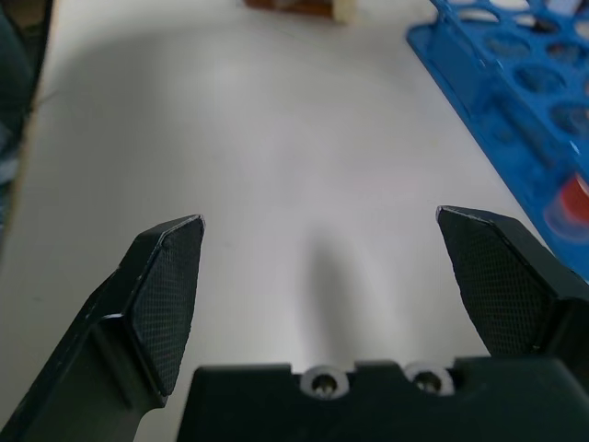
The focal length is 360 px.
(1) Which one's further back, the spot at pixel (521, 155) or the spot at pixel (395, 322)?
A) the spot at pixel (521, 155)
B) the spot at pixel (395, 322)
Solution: A
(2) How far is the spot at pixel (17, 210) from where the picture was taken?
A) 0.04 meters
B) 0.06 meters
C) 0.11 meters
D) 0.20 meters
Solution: D
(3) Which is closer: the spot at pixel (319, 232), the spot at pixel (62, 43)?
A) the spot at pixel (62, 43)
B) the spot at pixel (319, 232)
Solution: B
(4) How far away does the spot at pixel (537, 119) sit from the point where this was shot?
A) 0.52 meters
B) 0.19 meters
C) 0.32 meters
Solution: B
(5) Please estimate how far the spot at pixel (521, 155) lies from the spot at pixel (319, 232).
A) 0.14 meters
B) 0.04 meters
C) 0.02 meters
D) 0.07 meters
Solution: A
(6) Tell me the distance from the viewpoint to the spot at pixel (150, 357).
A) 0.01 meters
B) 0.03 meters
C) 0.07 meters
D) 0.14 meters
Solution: C
